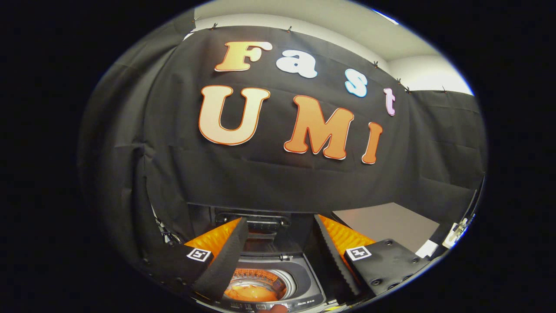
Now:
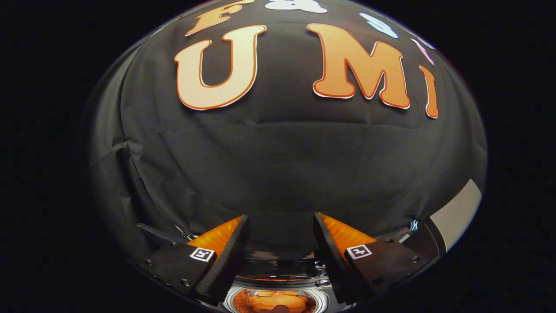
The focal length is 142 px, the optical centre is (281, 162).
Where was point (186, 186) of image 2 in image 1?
[178, 193]
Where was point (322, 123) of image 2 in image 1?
[284, 166]
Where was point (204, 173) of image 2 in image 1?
[200, 185]
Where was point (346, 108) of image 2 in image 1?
[300, 159]
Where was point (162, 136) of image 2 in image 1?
[174, 149]
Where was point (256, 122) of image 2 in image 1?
[247, 160]
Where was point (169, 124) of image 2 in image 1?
[184, 143]
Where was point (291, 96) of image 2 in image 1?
[270, 148]
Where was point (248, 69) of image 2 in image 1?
[251, 126]
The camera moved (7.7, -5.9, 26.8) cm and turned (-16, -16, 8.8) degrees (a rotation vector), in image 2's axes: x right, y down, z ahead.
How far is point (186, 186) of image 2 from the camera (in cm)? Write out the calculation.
Same point in image 1: (178, 193)
Lens distortion: too large to triangulate
Estimated depth ≈ 54.3 cm
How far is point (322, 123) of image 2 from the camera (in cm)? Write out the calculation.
Same point in image 1: (284, 166)
Lens distortion: too large to triangulate
Estimated depth ≈ 36.6 cm
